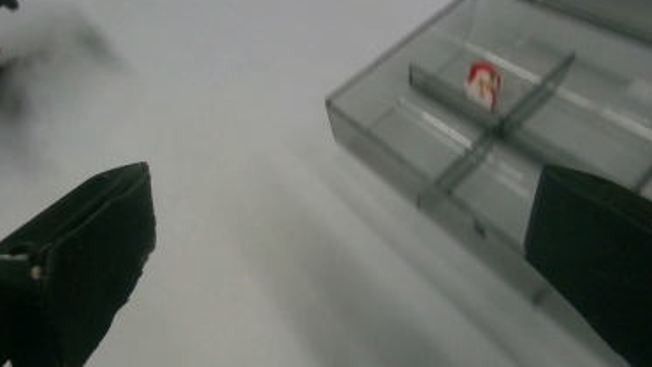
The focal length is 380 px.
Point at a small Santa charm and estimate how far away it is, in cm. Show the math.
Location: (482, 83)
Endpoints: (477, 102), (491, 64)
Span in the image = √((491 − 477)² + (102 − 64)²) = 40 px
Actual span ≈ 2.2 cm
Distance = focal length × actual span / span in the image = 380 × 2.2 / 40 = 20.9 cm
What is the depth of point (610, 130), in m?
0.200
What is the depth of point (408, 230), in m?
0.193
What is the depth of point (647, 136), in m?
0.195
